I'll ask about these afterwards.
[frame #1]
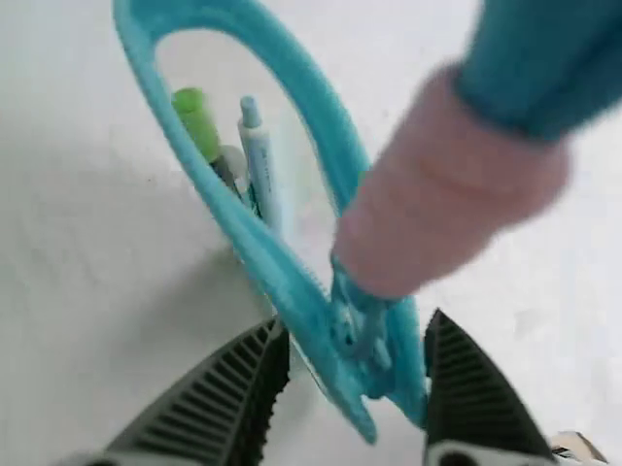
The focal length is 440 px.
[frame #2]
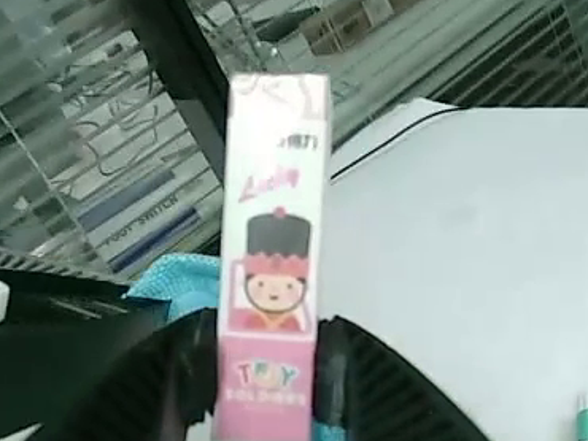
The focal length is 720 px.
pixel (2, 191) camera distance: 0.75 meters.
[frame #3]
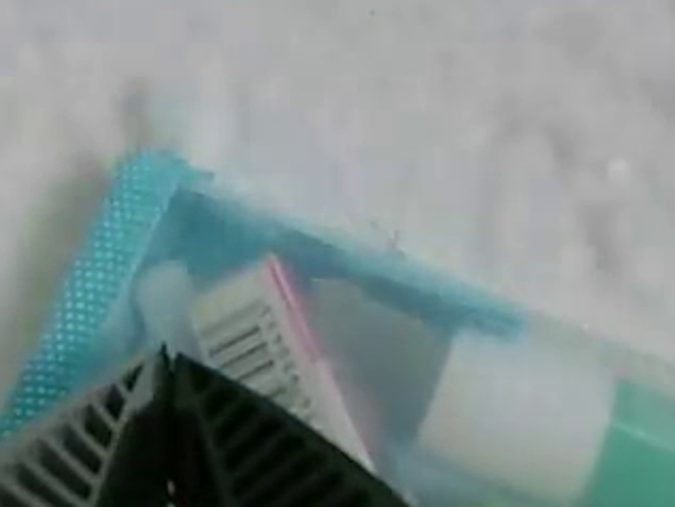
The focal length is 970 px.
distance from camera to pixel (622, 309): 0.15 meters.
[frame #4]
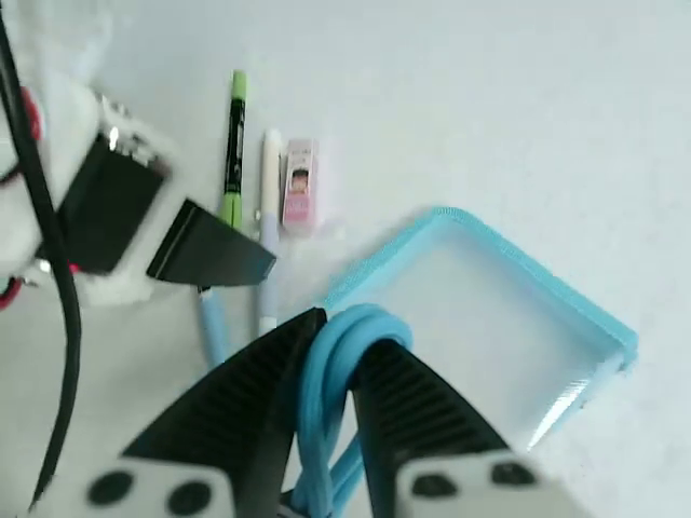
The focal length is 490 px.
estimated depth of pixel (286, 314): 0.31 meters.
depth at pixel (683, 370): 0.26 meters.
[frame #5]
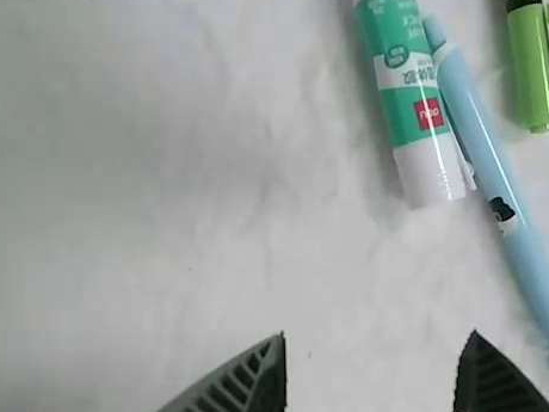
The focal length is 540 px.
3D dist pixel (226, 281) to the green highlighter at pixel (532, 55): 0.12 meters.
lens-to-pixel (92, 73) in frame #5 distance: 0.17 meters.
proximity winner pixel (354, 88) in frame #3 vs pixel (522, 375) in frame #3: Pixel (522, 375) in frame #3.
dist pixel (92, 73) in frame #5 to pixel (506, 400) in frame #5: 0.14 meters.
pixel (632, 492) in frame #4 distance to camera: 0.24 meters.
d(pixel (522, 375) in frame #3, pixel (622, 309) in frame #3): 0.02 meters.
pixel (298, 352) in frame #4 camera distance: 0.12 meters.
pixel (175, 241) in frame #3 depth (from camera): 0.16 meters.
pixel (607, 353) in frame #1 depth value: 0.33 meters.
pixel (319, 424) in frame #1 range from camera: 0.29 meters.
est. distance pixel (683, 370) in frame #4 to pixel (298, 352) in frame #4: 0.24 meters.
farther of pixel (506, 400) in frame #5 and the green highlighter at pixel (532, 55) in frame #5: The green highlighter at pixel (532, 55) in frame #5.
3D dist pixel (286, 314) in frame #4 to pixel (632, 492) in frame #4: 0.21 meters.
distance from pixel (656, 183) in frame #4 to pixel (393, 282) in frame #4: 0.17 meters.
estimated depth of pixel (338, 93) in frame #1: 0.31 meters.
